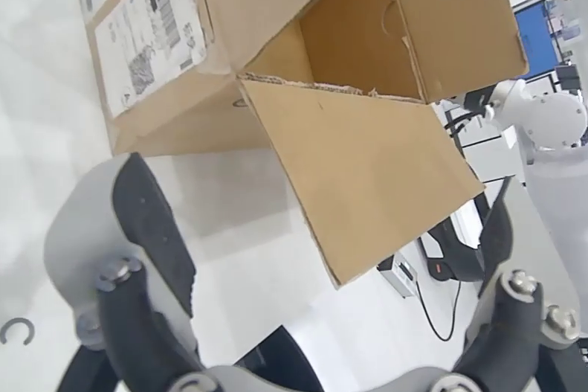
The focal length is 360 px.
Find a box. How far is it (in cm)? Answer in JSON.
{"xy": [328, 37], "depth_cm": 50.2}
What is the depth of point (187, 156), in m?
0.34
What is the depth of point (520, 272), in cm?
8.3
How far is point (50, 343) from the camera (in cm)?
22.2
